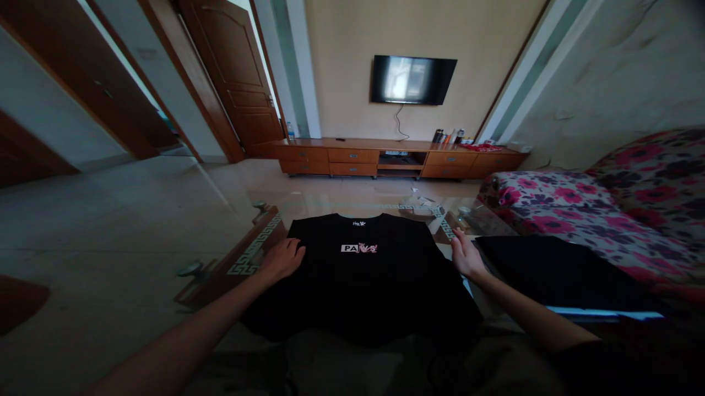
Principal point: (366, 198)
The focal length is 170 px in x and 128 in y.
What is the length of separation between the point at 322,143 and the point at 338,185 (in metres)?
0.590

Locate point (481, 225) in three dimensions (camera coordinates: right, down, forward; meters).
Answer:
(0.719, 0.224, 1.068)

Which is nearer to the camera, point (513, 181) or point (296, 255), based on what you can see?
point (296, 255)

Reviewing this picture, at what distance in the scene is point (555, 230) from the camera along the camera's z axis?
0.691m

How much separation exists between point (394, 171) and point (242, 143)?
1.770 metres

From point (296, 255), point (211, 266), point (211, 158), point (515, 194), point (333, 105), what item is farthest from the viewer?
point (211, 158)

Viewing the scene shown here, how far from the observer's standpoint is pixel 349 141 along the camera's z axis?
1.745 metres

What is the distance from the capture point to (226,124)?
1.727 metres

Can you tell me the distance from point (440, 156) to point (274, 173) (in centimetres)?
169.9

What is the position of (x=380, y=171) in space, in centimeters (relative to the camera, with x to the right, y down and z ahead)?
(14.8, -35.7, 170.6)

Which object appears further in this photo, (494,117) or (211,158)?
(211,158)

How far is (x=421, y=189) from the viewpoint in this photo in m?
1.795

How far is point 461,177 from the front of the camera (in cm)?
173.4

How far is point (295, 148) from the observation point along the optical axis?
1547 mm

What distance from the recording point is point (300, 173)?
176.0cm

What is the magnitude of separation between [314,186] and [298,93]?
3.632 feet

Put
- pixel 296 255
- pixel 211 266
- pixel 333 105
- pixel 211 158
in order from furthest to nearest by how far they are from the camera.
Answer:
pixel 211 158 > pixel 333 105 > pixel 211 266 > pixel 296 255

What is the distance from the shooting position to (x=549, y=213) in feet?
2.587

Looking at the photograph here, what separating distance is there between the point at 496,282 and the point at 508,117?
200.1 centimetres

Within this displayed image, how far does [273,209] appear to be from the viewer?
0.828m

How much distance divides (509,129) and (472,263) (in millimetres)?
1926

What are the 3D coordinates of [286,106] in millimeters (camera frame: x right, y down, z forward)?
(-701, -1089, 1510)

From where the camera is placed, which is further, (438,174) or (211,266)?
(438,174)
